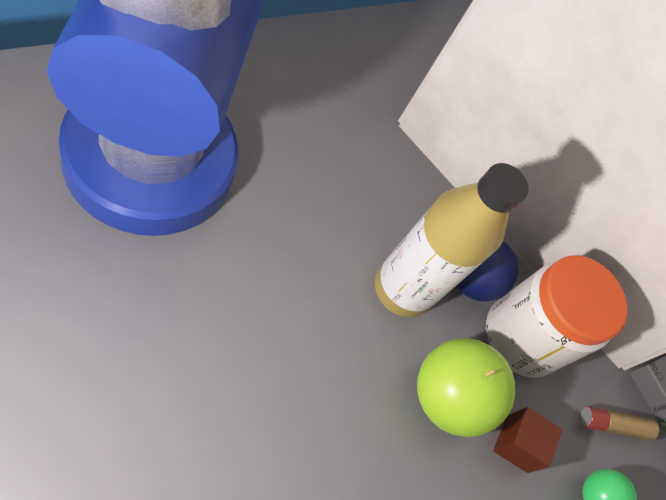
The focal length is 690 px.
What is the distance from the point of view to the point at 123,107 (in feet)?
1.388

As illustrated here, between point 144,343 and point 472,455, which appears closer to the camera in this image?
point 144,343

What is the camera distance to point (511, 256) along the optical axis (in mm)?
575

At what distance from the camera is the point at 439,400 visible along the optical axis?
0.505 metres

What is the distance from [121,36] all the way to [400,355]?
0.329m

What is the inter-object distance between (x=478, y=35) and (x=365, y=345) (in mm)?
264

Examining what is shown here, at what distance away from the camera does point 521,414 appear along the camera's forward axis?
54.4 cm

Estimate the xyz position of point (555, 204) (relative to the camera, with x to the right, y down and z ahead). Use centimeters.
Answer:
(18.7, -3.8, 57.9)

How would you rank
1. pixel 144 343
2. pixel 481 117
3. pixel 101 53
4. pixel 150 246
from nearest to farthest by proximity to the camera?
1. pixel 101 53
2. pixel 144 343
3. pixel 150 246
4. pixel 481 117

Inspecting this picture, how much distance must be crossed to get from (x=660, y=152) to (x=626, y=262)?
4.20 inches

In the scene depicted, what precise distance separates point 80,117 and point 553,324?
364 mm

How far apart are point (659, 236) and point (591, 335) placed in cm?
9.3

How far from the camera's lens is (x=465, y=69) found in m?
0.575

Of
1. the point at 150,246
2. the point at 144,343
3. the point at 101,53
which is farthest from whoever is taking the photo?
the point at 150,246

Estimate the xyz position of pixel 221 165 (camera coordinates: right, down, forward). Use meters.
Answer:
(-0.090, -0.068, 0.554)

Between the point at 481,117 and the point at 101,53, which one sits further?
the point at 481,117

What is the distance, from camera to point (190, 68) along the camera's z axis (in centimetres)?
38.4

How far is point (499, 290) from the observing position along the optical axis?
573 mm

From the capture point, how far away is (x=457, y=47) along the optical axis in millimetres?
569

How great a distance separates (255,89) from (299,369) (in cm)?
26.8

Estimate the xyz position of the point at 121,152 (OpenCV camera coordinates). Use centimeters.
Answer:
(-15.4, -7.1, 50.1)

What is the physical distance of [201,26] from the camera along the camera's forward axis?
1.297ft
